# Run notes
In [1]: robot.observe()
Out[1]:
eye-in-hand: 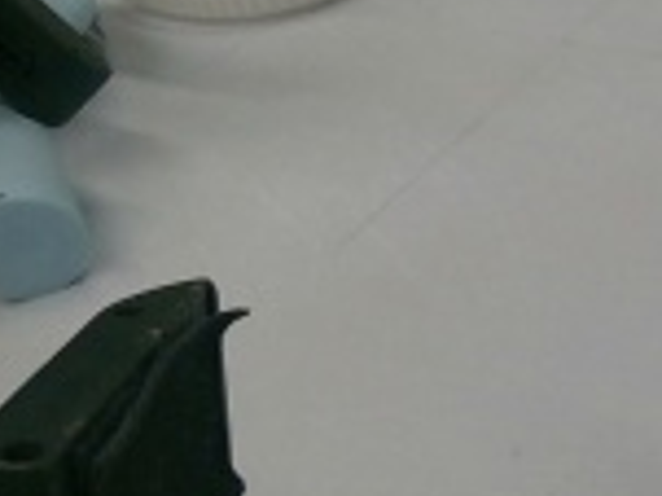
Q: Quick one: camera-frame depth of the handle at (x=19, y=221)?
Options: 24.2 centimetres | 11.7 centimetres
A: 24.2 centimetres
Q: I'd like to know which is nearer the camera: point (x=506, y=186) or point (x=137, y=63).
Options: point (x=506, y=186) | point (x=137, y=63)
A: point (x=506, y=186)
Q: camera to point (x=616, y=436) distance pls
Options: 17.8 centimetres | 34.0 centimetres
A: 17.8 centimetres
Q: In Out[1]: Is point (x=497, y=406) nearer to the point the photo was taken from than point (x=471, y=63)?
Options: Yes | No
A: Yes
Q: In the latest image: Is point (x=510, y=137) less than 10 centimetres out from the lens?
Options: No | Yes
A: No
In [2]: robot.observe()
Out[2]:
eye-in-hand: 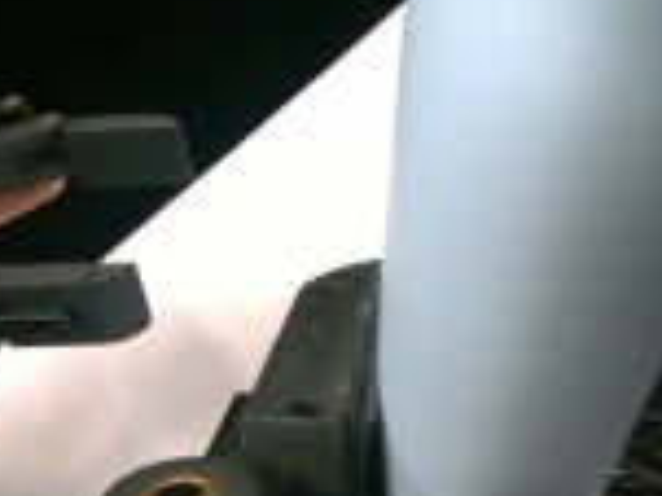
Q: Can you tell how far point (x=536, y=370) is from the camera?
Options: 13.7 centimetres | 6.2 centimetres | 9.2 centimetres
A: 6.2 centimetres
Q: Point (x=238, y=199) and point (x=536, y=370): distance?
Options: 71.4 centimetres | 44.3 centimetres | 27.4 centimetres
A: 44.3 centimetres
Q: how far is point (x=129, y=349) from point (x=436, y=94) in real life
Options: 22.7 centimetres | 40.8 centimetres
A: 40.8 centimetres
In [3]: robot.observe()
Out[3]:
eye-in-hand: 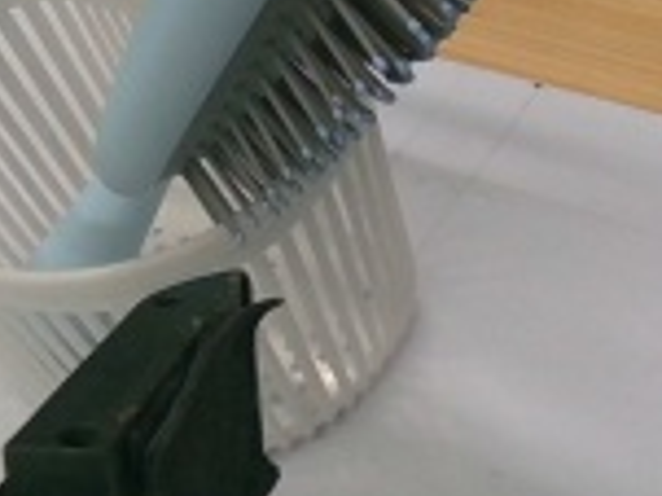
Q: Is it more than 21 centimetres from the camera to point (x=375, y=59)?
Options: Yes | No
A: No
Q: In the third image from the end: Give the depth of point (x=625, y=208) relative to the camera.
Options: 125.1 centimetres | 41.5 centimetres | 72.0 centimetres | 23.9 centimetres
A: 23.9 centimetres
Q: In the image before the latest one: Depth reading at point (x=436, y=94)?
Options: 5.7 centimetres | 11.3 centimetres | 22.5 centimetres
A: 5.7 centimetres
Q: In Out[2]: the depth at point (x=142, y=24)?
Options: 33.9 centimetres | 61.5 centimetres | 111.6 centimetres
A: 111.6 centimetres
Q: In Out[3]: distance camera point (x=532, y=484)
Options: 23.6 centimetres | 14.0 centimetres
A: 23.6 centimetres
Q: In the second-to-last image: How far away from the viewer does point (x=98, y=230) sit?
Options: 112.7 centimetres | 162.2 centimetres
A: 112.7 centimetres
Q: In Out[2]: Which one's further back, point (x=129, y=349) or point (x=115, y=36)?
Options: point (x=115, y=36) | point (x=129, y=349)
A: point (x=115, y=36)
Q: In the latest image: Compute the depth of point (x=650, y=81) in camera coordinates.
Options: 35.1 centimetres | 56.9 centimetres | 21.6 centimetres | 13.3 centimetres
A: 35.1 centimetres
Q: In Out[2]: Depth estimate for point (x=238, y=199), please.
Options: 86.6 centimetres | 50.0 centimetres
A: 50.0 centimetres
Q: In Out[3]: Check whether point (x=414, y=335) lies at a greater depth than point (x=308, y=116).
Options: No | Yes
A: Yes
